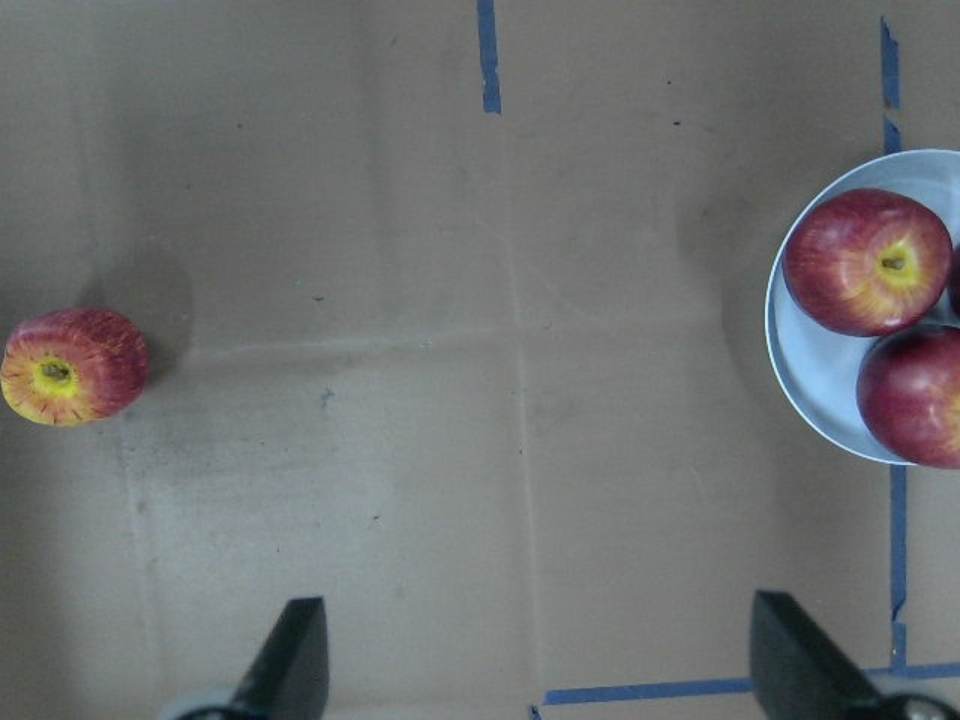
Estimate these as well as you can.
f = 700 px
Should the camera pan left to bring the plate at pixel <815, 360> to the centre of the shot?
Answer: No
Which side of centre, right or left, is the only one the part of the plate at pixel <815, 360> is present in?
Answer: Right
